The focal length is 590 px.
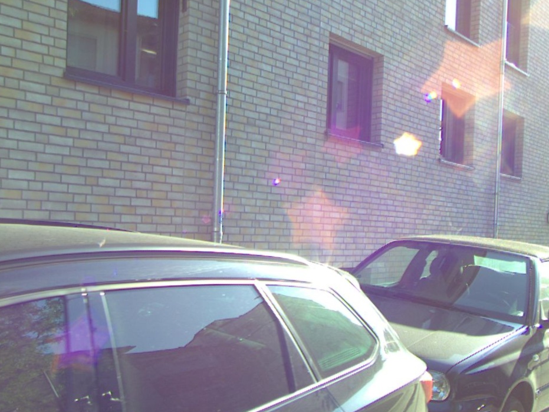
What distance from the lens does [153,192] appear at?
570cm

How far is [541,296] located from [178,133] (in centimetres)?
343

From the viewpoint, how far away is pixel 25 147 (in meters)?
4.66

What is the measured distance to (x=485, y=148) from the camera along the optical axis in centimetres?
1193

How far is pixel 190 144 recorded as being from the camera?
19.9 ft

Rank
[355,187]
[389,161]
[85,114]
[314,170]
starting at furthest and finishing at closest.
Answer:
1. [389,161]
2. [355,187]
3. [314,170]
4. [85,114]

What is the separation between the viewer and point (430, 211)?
33.5 ft

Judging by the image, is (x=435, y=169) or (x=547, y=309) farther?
(x=435, y=169)

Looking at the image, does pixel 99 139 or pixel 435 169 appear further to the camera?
pixel 435 169

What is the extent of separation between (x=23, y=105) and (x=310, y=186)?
3969mm

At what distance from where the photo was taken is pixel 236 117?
21.4 feet

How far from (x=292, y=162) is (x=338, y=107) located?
1542 millimetres

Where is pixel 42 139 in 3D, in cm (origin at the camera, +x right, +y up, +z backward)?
(-198, 56, -478)

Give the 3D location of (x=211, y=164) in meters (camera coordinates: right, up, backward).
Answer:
(-0.68, 0.43, -6.27)

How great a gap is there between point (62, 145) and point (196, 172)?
5.21 ft

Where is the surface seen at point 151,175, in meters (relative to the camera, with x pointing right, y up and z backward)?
(-1.20, 0.30, -5.65)

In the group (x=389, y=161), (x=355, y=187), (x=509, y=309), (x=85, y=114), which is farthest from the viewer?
(x=389, y=161)

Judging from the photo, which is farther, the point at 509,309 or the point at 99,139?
the point at 99,139

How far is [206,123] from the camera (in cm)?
622

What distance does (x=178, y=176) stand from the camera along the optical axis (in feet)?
19.5

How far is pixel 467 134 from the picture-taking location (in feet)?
38.2

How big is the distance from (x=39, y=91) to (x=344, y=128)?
190 inches

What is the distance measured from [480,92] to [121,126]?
26.7ft
